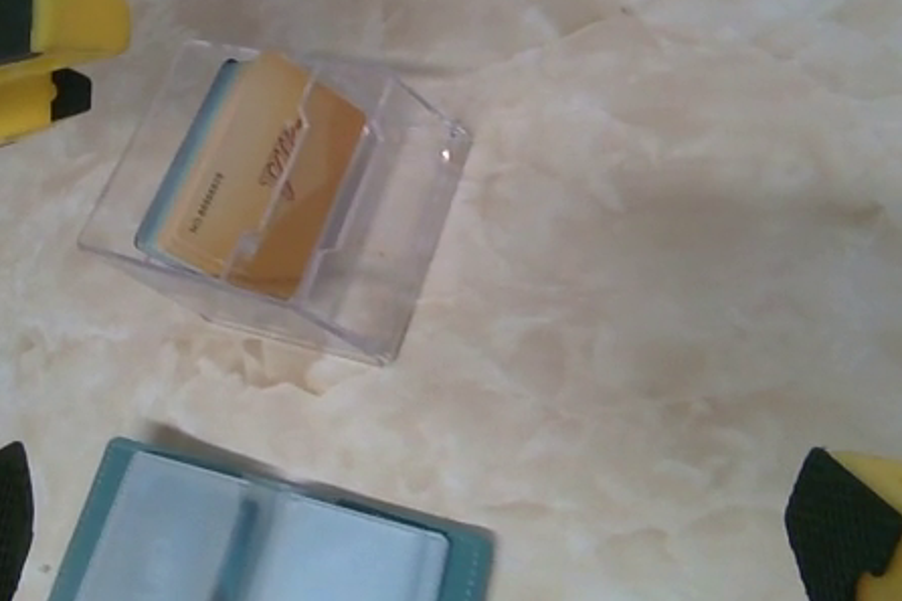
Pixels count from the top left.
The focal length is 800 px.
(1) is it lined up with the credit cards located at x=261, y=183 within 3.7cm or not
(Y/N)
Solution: N
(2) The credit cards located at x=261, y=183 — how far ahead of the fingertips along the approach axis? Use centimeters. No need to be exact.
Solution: Approx. 21cm.
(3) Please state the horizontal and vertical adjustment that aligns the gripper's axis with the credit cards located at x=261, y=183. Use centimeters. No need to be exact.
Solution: Left by 5cm; down by 6cm.
